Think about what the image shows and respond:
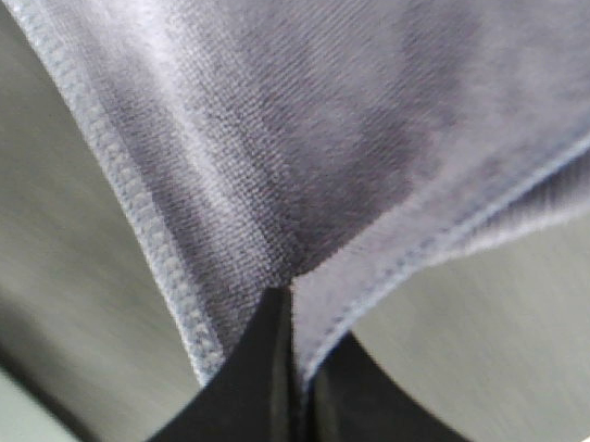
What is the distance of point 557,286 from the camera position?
21.8cm

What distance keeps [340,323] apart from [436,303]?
13.5 cm

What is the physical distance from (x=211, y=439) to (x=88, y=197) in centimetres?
15.3

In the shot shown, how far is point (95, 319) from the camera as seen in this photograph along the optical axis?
231mm

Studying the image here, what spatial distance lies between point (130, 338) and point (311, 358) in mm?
168

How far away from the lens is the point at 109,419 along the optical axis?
0.867 feet

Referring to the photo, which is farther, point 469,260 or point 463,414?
point 463,414

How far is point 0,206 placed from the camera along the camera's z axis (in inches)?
7.96

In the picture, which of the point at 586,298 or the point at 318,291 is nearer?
the point at 318,291

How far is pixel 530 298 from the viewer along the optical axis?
0.222m

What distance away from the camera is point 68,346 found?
24.0cm

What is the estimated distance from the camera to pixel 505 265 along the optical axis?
0.213 metres

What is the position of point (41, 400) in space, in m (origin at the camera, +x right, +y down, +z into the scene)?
(-0.118, 0.083, 0.257)

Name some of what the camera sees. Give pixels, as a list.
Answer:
- towel (302,111)

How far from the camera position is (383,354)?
0.239m

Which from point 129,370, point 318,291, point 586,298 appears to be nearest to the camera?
point 318,291

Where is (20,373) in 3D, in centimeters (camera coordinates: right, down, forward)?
(-12.4, 6.8, 24.8)

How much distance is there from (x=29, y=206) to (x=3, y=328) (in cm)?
6.5
